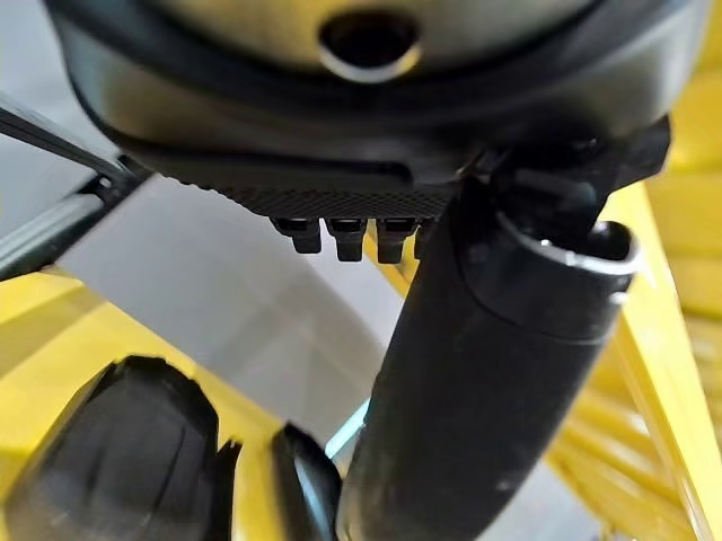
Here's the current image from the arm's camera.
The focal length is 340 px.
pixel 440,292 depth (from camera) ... 0.07 metres.
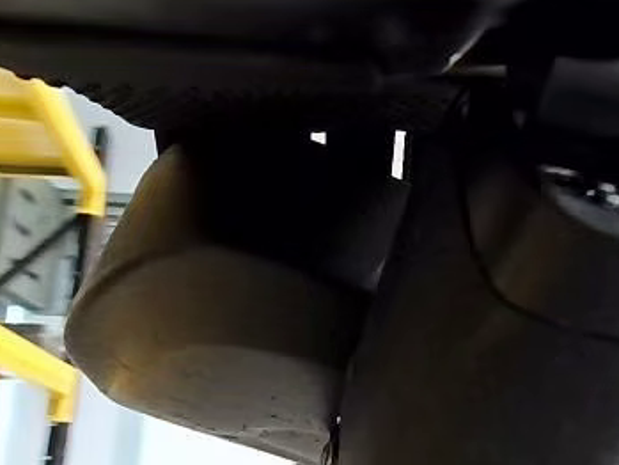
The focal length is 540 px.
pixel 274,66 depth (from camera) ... 0.07 metres.
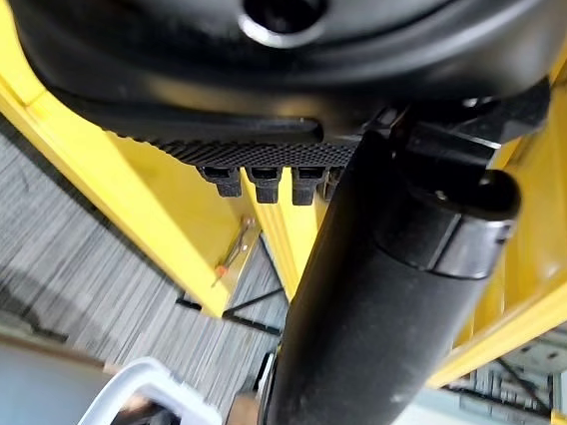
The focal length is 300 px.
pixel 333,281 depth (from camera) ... 0.07 metres.
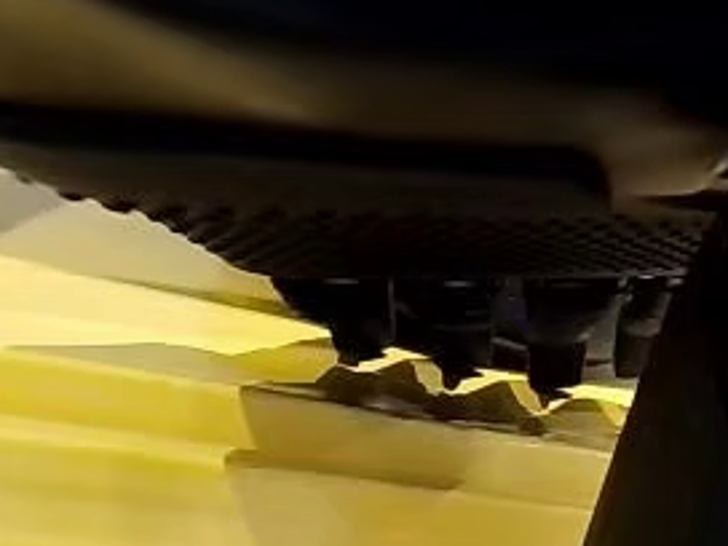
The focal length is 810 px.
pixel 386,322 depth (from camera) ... 0.11 metres.
